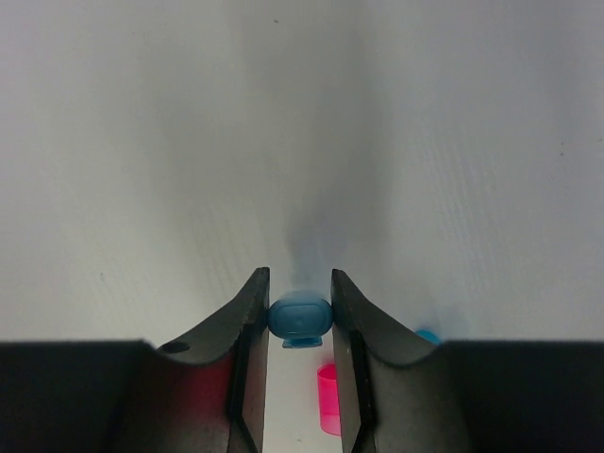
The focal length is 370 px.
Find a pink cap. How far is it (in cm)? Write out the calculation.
Pixel: (326, 373)
Edge pixels: (326, 366), (330, 433)
Size in pixels = sqrt((330 - 326)^2 + (433 - 366)^2) = 67 px
Physical size: about 3.4 cm
Depth = focal length * physical size / size in pixels = 370 * 3.4 / 67 = 18.8 cm
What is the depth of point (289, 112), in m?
0.160
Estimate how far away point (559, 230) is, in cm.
16.5
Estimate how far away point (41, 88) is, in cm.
16.5
